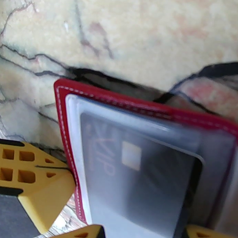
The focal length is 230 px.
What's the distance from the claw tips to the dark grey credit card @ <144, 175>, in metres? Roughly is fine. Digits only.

0.02

